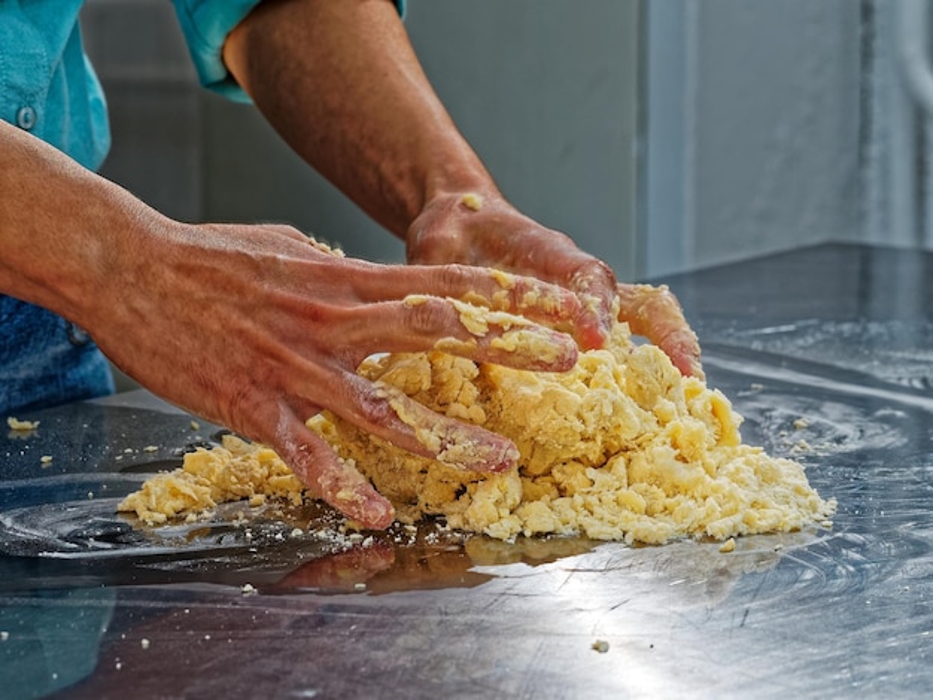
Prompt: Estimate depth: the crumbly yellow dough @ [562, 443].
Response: Roughly 76.4 cm

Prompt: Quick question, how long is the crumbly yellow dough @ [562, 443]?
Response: Roughly 25.0 cm

